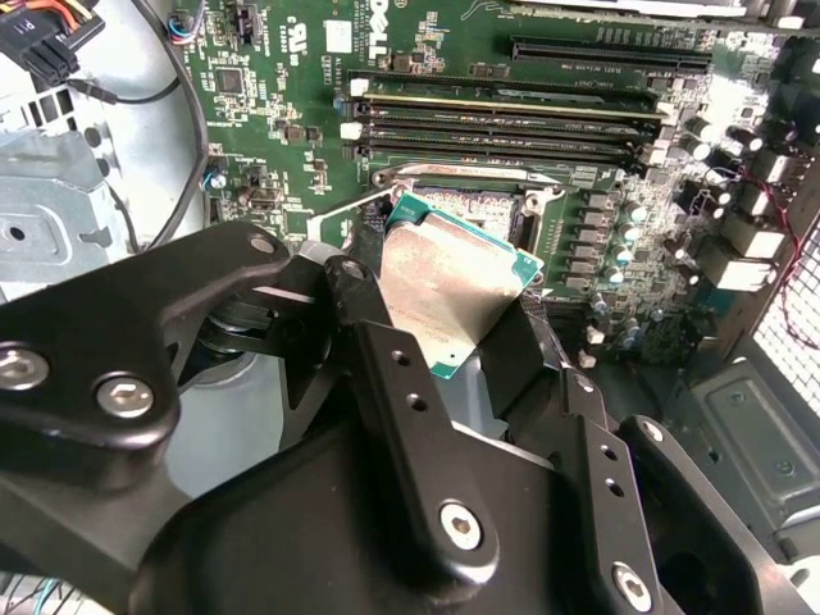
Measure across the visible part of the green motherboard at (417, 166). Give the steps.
Physical span ~ 28.4 cm
Endpoints: (210, 147), (751, 197)
Apparent span = sqrt((751 - 210)**2 + (197 - 147)**2) = 543 px
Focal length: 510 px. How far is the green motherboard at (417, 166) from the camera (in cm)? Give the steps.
Depth = focal length * physical span / apparent span = 510 * 28.4 / 543 = 26.7 cm
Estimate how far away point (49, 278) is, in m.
0.213
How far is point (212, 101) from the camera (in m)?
0.249
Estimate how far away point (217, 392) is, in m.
0.300
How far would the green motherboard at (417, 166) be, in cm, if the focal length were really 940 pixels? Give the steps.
Depth = focal length * physical span / apparent span = 940 * 28.4 / 543 = 49.2 cm
